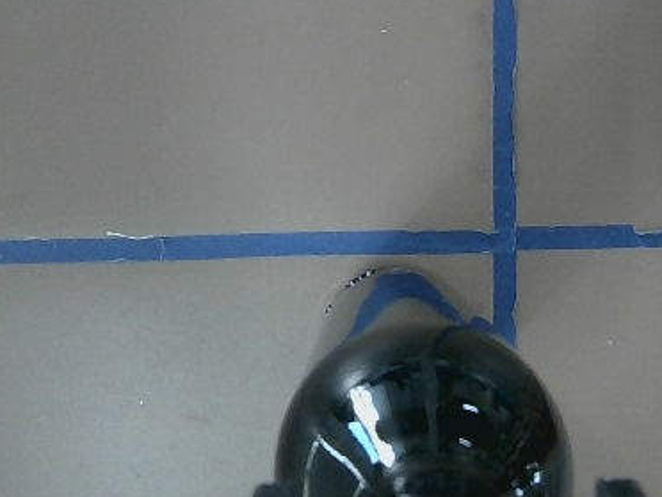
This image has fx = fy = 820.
Query: Quick one: depth of the spot at (483, 157)? (in mm)
Result: 339 mm
Query: Quick one: depth of the spot at (643, 173)? (in mm)
Result: 337 mm
Query: Quick one: depth of the spot at (372, 442)? (in mm)
Result: 185 mm
Query: Quick one: depth of the spot at (9, 65)? (in mm)
Result: 343 mm
